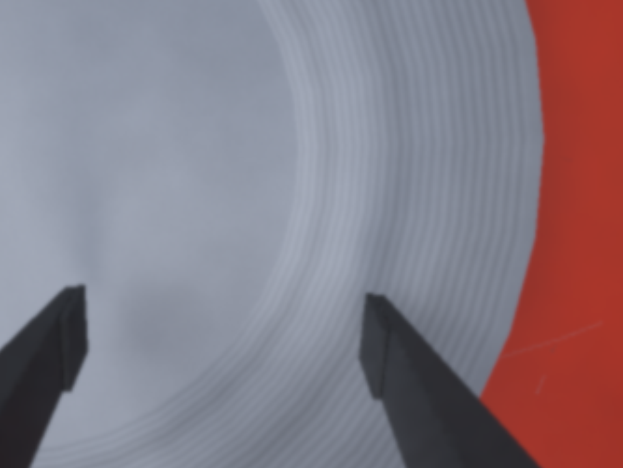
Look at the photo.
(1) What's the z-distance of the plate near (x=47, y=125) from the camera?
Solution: 15.9 centimeters from the camera.
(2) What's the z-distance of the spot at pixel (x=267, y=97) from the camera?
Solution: 16.5 centimeters from the camera.
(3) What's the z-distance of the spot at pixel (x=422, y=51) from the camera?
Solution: 16.0 centimeters from the camera.
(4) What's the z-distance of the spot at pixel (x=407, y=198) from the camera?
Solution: 16.2 centimeters from the camera.
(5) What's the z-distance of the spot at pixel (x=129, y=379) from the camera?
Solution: 16.2 centimeters from the camera.
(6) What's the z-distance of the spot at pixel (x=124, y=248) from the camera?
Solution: 16.1 centimeters from the camera.
